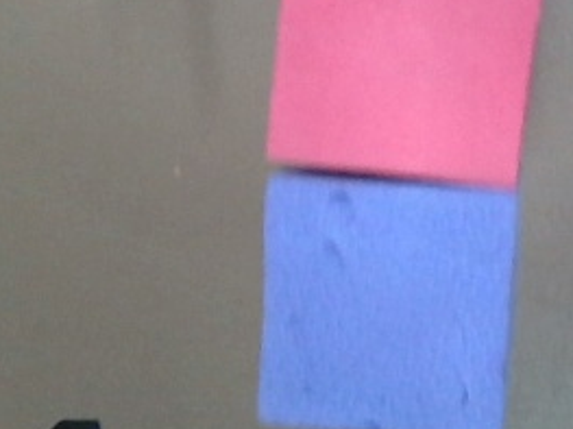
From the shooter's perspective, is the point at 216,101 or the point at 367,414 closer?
the point at 367,414

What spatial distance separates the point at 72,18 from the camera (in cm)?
27.3

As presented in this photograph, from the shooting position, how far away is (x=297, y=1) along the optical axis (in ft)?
0.633

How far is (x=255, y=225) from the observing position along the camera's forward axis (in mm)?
269

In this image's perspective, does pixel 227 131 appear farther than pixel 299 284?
Yes

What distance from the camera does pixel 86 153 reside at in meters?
0.281

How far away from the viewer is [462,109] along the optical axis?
7.37 inches

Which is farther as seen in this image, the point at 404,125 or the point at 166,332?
the point at 166,332

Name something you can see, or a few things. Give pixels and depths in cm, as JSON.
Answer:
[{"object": "purple block", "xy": [386, 310], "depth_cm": 19.9}]

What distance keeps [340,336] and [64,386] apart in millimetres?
132

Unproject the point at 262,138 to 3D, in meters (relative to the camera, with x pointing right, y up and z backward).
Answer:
(-0.007, 0.024, -0.264)

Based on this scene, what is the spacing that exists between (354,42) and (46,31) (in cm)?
12.6

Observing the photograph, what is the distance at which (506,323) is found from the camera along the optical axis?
192 mm

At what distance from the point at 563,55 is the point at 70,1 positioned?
0.503 ft

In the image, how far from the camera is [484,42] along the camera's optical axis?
0.601ft

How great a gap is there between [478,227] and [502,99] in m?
0.030

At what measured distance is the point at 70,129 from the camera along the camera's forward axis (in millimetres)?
280

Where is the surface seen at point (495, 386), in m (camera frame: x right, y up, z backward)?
(0.049, -0.040, -0.195)
